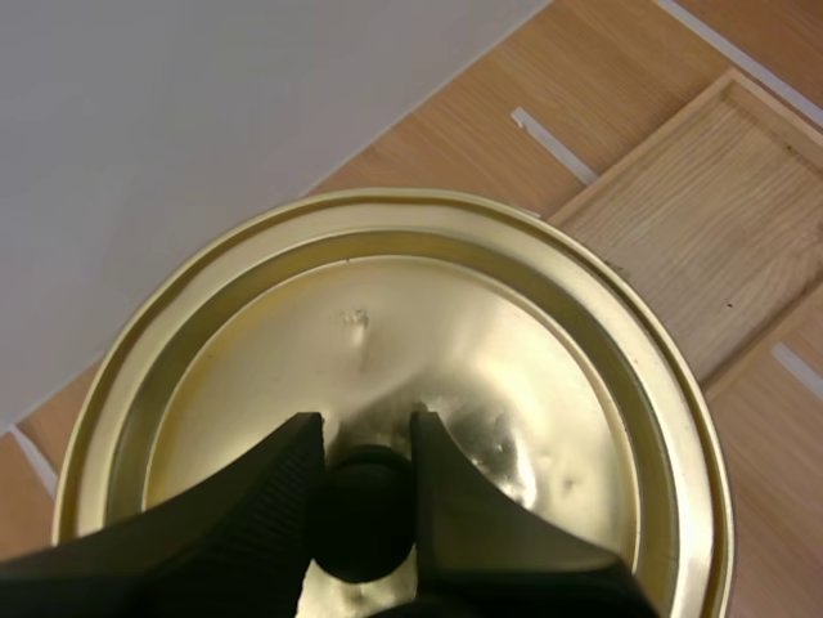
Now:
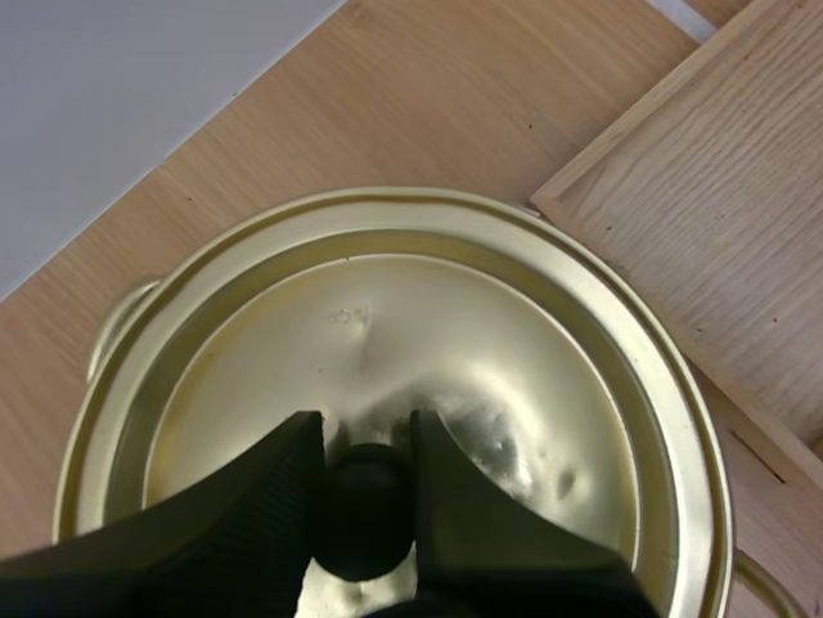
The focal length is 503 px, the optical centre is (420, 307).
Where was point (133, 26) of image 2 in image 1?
hidden
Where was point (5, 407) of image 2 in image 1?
hidden
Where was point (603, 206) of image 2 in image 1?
hidden
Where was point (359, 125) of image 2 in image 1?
hidden
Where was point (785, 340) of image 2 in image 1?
hidden
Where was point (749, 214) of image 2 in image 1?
hidden
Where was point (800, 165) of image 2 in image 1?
[716, 355]
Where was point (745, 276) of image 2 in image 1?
hidden
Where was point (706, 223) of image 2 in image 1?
hidden
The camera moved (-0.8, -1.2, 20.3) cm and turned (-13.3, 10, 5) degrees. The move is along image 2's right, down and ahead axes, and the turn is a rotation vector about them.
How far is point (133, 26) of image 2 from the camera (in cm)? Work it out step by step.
Match in image 1: hidden, so can't triangulate
Estimated depth: about 26.9 cm
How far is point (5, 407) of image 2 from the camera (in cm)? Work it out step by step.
Match in image 1: hidden, so can't triangulate
Estimated depth: about 24.1 cm
